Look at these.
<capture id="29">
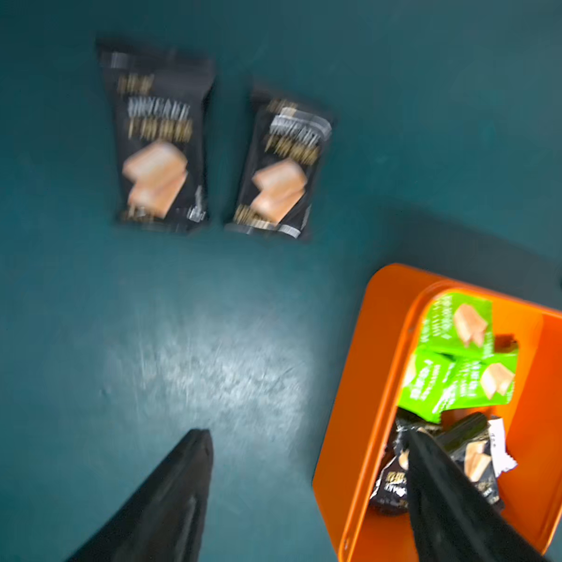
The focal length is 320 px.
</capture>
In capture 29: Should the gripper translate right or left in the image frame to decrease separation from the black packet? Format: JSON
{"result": "left"}
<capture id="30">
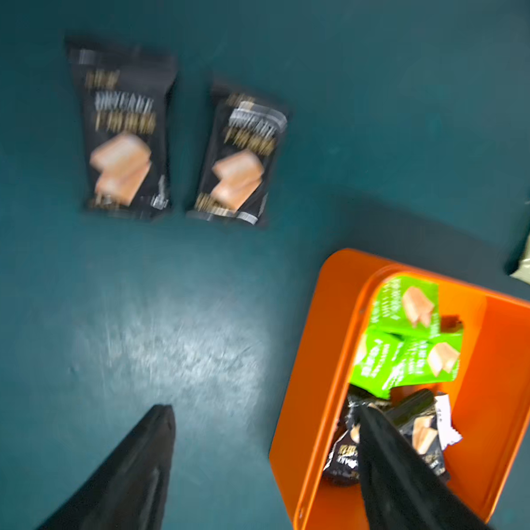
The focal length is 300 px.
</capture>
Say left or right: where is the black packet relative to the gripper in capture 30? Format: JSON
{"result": "left"}
